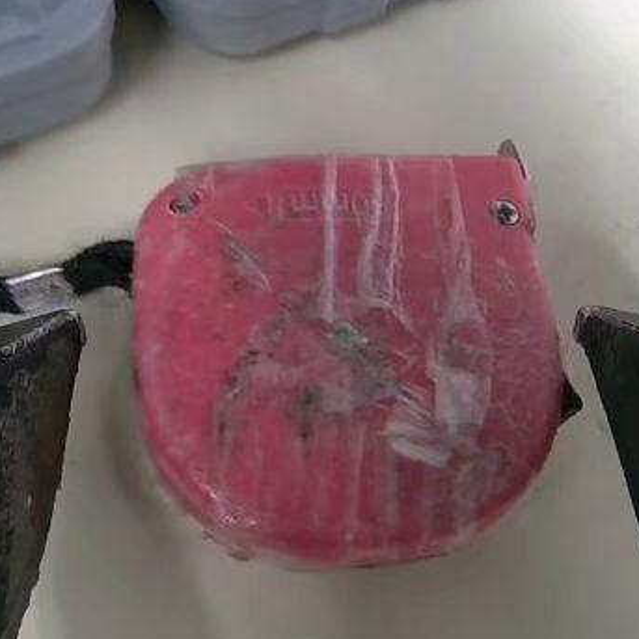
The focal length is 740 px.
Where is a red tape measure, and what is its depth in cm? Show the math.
Pixel: (345, 354)
Edge pixels: (135, 376), (559, 341)
Size in pixels = √((559 − 135)² + (376 − 341)²) = 425 px
True size ≈ 5.3 cm
Depth = focal length × true size / size in pixels = 740 × 5.3 / 425 = 9.2 cm
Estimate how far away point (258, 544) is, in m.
0.080
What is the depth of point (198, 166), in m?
0.103
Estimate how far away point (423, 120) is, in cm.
13.2
